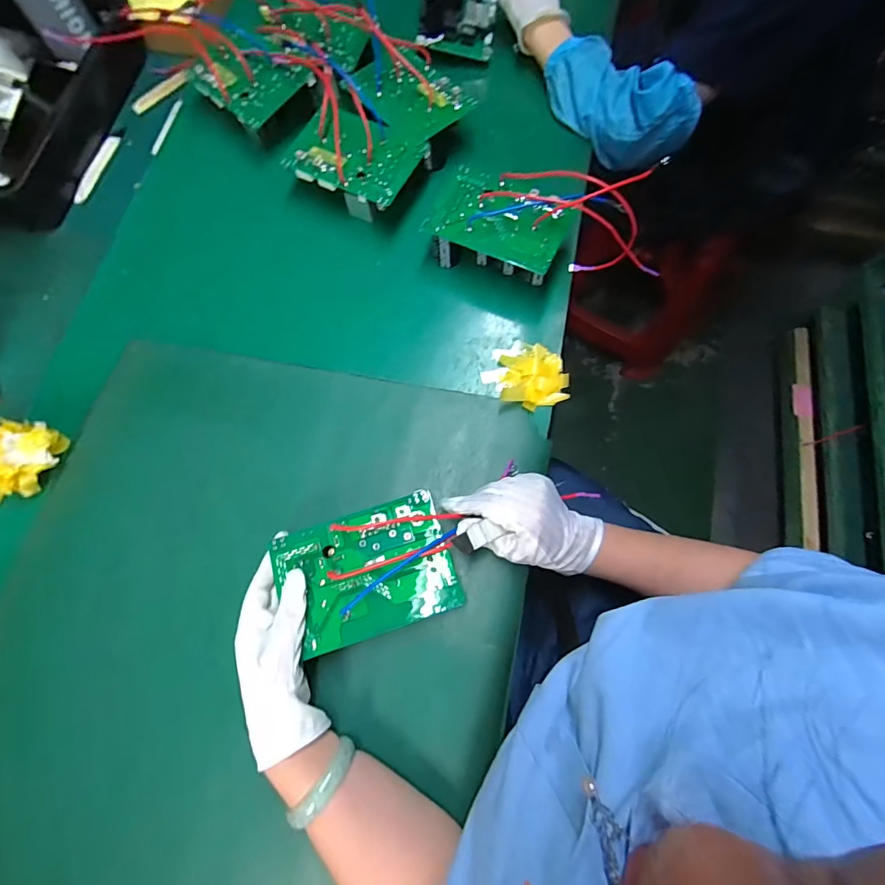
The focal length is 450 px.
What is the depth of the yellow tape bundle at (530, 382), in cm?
51.9
